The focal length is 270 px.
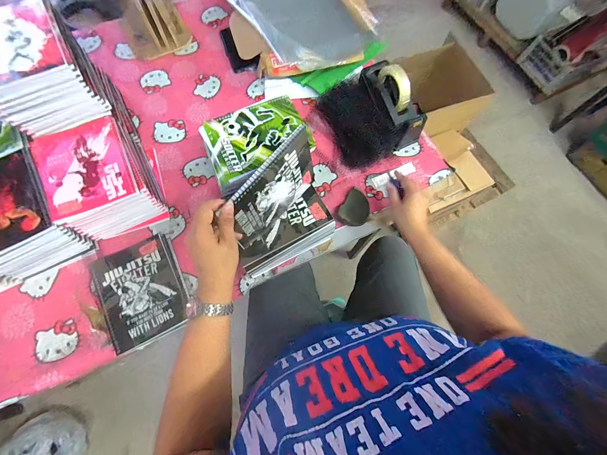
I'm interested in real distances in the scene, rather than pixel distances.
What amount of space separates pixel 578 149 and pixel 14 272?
2344 mm

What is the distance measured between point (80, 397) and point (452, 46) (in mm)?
2078

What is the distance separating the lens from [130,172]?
526mm

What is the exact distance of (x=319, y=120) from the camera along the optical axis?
70.1 cm

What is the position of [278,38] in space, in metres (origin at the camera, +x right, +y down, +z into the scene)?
(-0.064, -0.495, 0.703)

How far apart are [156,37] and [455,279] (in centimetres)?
93.3

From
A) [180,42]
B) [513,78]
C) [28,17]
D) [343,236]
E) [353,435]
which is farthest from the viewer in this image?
[513,78]

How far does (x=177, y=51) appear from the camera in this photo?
2.494 ft

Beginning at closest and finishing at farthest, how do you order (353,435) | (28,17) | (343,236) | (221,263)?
(353,435)
(221,263)
(28,17)
(343,236)

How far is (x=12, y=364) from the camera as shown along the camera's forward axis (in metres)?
0.512

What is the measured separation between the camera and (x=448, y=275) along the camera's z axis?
1.566ft

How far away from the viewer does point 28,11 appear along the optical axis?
1.582ft

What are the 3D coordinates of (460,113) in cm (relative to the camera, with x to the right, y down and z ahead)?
(83.4, -60.5, 141.8)

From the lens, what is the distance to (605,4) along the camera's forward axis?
4.626ft

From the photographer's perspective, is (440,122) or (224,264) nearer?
(224,264)

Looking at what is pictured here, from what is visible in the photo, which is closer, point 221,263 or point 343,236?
point 221,263

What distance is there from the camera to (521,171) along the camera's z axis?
145.9 cm

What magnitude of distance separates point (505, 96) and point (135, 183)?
1.972 metres

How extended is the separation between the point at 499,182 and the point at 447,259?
1227 millimetres

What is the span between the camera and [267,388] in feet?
0.911

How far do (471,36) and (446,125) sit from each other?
0.710 metres

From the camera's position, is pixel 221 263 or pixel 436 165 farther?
pixel 436 165

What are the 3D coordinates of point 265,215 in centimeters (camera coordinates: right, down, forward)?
(-6.7, -2.1, 47.2)
